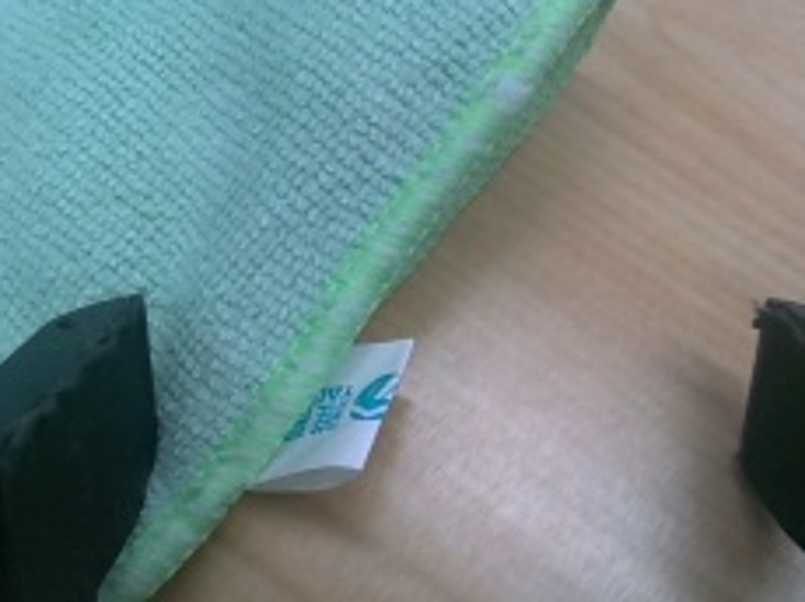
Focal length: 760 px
> How long would the white label be if I held it up to a ruler? (Unit: centimeters) Digits only.
2.5
